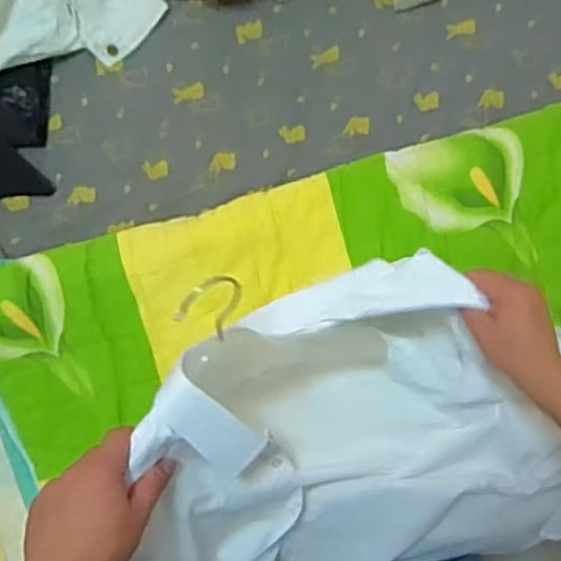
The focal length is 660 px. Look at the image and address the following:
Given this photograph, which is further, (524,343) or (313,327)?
(313,327)

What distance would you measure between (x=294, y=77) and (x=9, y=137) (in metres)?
0.374

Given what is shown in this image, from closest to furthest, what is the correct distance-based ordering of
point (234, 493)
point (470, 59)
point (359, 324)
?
point (234, 493), point (359, 324), point (470, 59)

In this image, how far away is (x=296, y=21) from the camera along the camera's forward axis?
0.939 m

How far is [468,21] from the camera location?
2.989 feet

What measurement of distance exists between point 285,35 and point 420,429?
0.553m

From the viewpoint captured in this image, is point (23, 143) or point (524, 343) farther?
point (23, 143)

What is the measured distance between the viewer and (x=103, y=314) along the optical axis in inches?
32.53

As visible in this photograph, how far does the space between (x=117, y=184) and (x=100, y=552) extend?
563 mm

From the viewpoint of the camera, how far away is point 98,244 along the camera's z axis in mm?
820

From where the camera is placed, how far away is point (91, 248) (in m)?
0.821

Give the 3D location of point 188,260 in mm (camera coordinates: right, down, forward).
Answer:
(-101, -19, 803)

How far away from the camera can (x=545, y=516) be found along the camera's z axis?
72.2 cm

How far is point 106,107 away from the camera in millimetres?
957

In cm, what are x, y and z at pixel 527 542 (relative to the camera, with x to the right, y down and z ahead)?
(30.8, 32.9, 75.8)

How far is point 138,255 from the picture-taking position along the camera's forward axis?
812mm

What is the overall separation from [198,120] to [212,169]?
0.224 ft

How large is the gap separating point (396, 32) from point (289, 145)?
0.209 meters

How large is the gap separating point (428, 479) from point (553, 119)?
470mm

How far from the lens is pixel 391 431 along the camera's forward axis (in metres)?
0.770

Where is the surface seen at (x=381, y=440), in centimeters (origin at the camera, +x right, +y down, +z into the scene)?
(12.2, 19.3, 77.2)

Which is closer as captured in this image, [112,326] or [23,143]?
[112,326]

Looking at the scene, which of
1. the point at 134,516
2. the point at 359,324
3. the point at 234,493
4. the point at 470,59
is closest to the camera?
the point at 134,516
